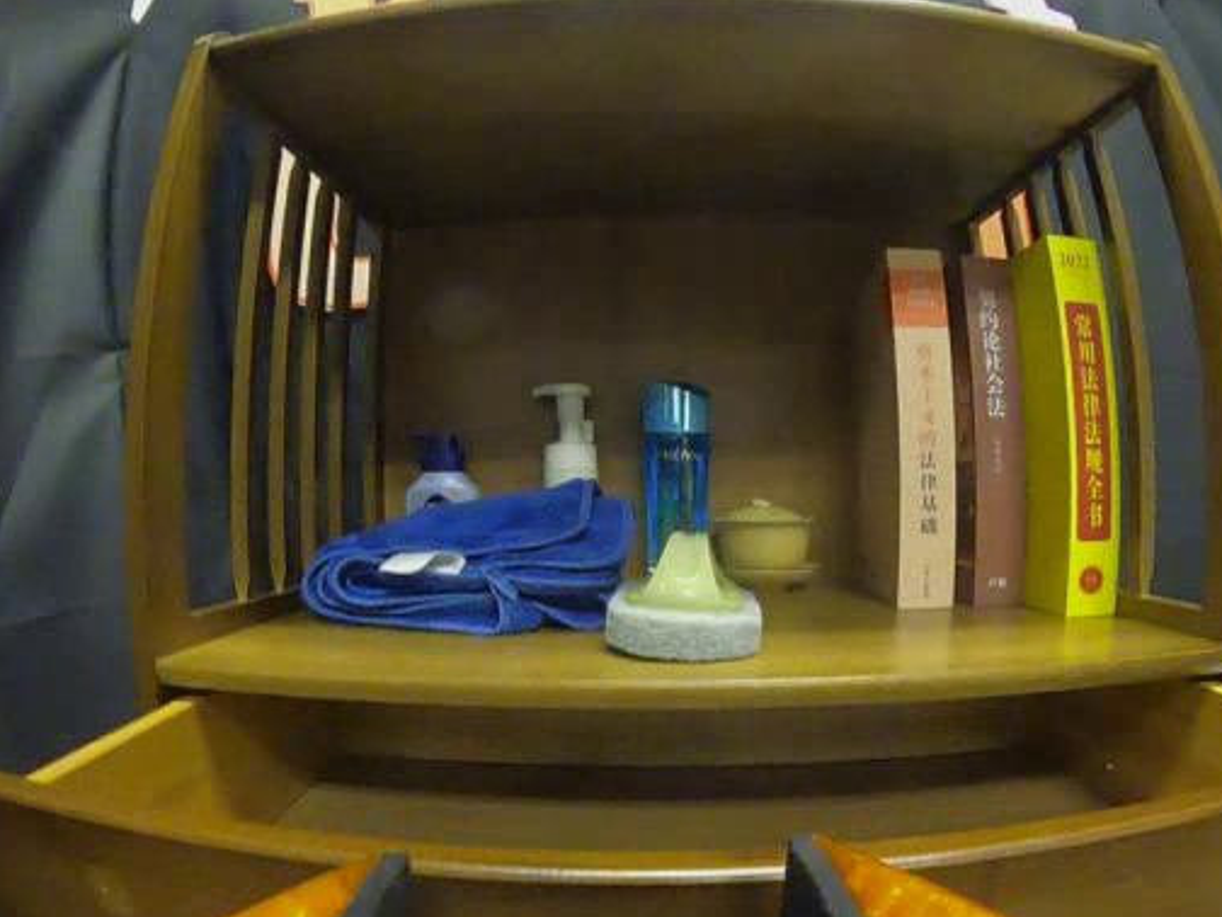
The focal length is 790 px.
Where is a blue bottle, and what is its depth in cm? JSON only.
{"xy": [672, 515], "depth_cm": 64.5}
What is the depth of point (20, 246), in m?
0.837
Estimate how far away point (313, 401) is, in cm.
55.1
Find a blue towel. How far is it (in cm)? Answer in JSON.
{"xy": [544, 539], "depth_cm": 46.8}
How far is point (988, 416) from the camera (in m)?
0.498
